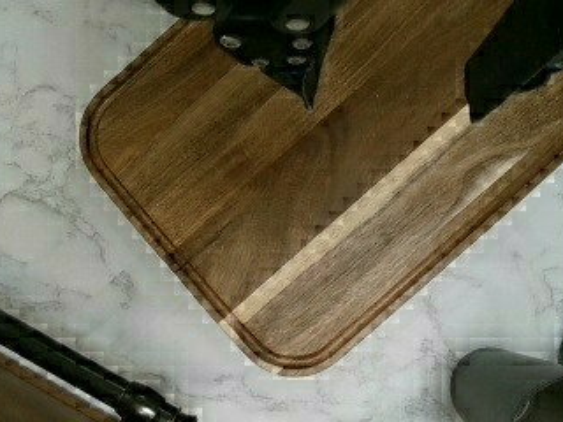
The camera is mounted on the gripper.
1. Range to pixel (85, 331)?
483 mm
2. Pixel (50, 289) closer than 700 mm to the lens?
yes
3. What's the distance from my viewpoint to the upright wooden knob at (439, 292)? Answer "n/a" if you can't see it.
n/a
